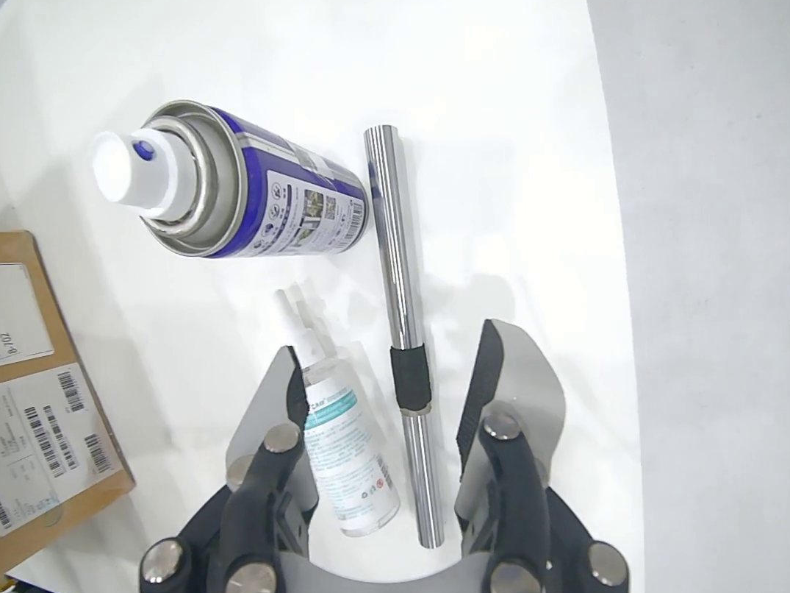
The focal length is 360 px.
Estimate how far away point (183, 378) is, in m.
0.260
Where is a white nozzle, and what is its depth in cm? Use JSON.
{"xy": [143, 174], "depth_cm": 8.3}
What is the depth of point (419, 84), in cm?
16.1
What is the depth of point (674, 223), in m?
0.143
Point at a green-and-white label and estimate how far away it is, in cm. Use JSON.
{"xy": [347, 450], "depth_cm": 18.6}
